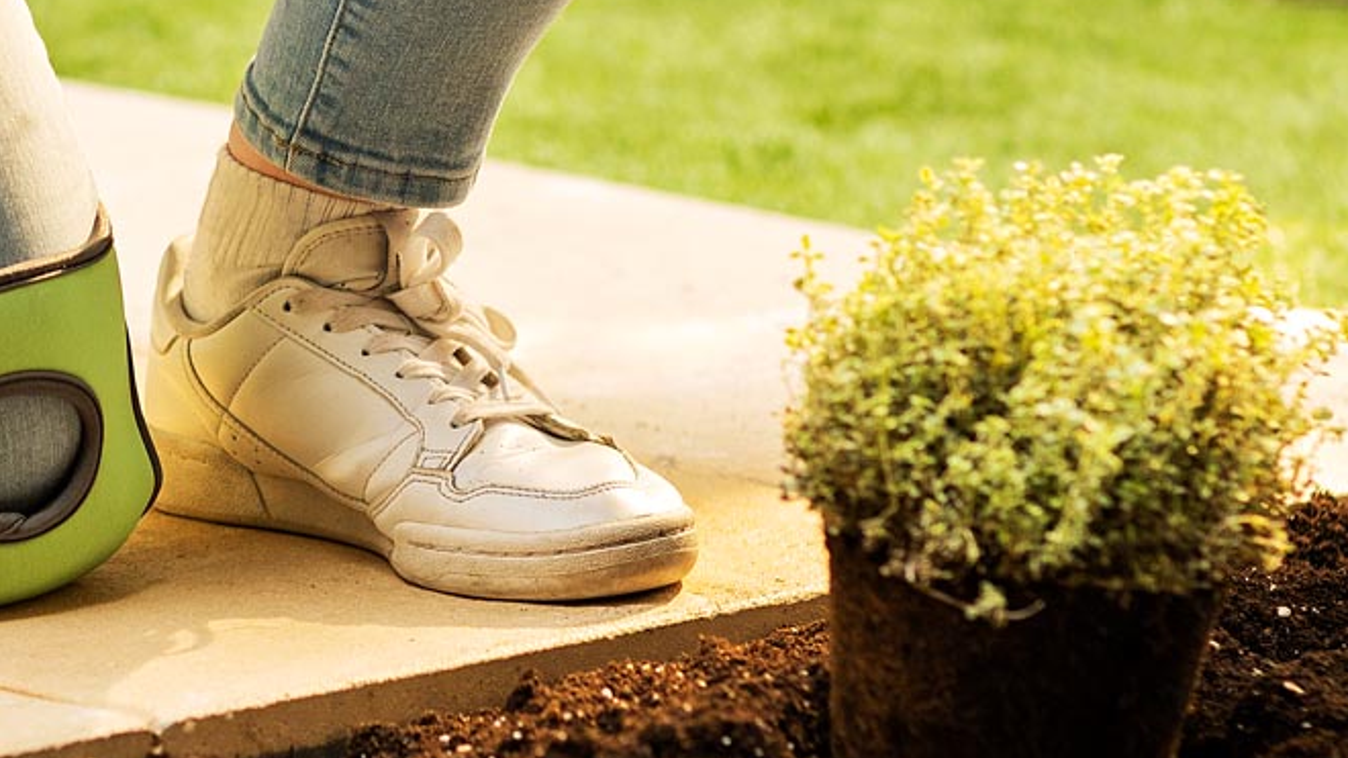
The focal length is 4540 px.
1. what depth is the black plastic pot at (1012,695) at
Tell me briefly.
The black plastic pot at (1012,695) lies at roughly 66.2 inches from the camera.
